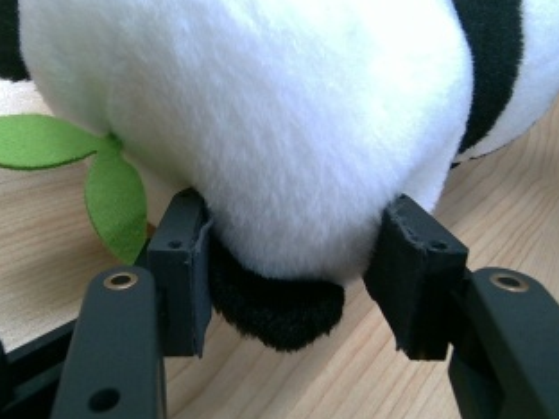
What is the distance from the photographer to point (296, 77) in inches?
3.56

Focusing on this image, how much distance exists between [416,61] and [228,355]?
10.5 cm

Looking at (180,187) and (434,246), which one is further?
(180,187)

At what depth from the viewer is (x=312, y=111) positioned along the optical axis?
92 mm

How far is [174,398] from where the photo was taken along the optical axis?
0.375ft

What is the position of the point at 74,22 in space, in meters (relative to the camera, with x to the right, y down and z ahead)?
(-0.051, -0.047, 0.092)

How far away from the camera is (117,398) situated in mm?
47

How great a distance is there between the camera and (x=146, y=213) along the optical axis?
0.343 feet

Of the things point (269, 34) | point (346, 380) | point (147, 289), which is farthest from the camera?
point (346, 380)

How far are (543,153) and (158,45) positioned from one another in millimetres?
344

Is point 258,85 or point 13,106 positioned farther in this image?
point 13,106

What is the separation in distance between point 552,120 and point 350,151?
38.3cm

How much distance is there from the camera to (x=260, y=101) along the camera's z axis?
90 millimetres

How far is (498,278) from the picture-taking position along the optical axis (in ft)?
0.24

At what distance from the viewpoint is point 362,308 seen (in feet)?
0.54

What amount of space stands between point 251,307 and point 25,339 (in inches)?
2.72

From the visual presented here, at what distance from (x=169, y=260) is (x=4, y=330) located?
0.07 meters

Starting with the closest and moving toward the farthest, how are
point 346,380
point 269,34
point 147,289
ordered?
point 147,289, point 269,34, point 346,380

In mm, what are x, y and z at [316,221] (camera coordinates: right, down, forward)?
(9, 3, 98)

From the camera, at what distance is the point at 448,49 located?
0.348 feet

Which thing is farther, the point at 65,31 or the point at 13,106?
the point at 13,106

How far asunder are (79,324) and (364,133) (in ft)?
0.24

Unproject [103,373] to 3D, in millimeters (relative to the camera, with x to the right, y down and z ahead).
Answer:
(-23, 22, 49)
